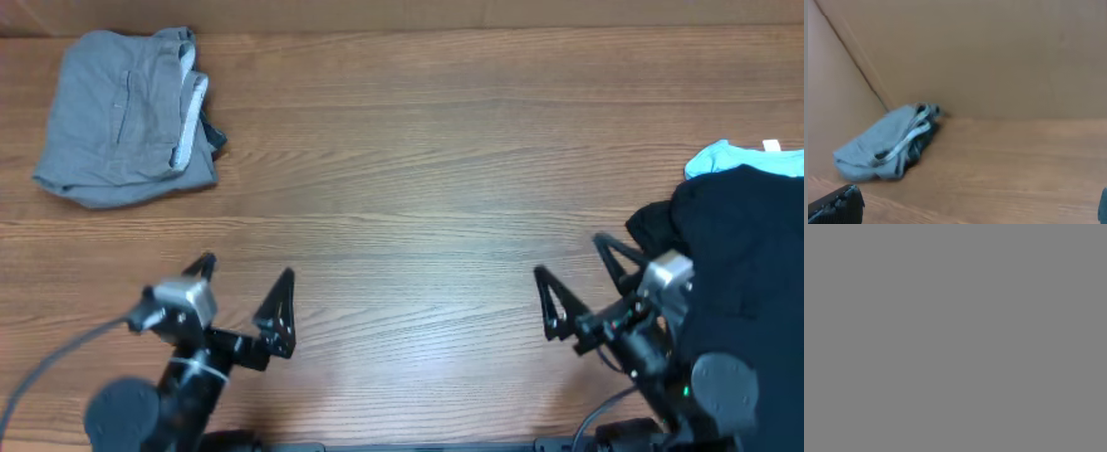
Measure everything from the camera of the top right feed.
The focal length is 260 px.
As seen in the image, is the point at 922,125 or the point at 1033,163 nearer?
the point at 1033,163

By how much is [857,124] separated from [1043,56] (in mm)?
792

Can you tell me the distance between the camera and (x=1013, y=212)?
0.456 m

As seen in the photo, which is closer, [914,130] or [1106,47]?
[1106,47]

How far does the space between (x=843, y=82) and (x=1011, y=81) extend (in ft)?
2.226

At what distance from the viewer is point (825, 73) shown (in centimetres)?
98.2

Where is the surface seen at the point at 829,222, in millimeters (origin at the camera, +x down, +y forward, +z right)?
(33, 80, -38)

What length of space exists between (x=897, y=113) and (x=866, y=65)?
0.863 ft

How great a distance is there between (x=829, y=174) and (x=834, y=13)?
56.7 cm

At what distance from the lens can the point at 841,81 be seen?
1025mm

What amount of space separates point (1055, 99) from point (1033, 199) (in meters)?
0.296

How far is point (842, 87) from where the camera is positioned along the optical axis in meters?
1.025

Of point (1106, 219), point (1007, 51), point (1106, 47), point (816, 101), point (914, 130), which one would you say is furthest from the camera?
point (816, 101)

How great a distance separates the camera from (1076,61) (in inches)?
22.49

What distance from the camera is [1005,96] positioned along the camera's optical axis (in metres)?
0.740

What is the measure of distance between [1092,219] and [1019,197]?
0.136m

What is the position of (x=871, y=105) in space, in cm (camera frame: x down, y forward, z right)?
(-2.9, 111.4, -35.8)

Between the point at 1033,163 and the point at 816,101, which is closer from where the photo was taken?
the point at 1033,163

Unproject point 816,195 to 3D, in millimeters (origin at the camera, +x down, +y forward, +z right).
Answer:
(241, 776, -405)

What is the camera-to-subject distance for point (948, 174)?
63.2cm

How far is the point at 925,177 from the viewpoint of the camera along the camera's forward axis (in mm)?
653

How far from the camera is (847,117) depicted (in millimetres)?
1046

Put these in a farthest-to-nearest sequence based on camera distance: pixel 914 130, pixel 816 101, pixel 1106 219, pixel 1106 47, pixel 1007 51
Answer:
pixel 816 101 > pixel 914 130 > pixel 1007 51 > pixel 1106 47 > pixel 1106 219
